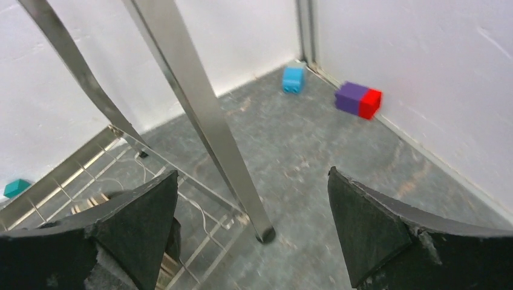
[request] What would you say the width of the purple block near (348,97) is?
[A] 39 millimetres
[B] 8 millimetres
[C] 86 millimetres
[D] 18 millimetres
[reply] A
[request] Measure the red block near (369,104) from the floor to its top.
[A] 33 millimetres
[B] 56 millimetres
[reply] A
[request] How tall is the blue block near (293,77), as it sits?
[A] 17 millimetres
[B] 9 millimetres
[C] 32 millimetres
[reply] C
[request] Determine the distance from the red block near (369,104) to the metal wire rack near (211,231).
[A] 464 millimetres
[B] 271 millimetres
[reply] B
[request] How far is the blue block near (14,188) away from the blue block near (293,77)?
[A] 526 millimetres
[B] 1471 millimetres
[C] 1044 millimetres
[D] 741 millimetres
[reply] A
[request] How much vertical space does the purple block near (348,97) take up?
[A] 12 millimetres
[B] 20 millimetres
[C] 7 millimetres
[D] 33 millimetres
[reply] D
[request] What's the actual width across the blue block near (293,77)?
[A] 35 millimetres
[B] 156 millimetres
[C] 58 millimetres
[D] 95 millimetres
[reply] A
